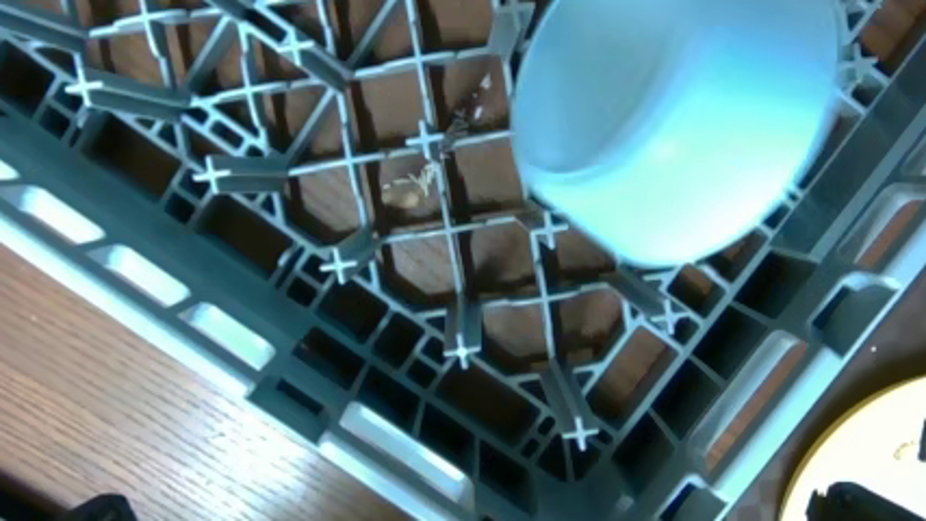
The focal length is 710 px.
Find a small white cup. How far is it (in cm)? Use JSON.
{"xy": [673, 96], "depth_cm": 22.1}
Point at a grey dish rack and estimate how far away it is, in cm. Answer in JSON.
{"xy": [573, 452], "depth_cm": 33.9}
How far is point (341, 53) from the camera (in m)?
0.32
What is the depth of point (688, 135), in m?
0.22
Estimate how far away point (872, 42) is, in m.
0.32
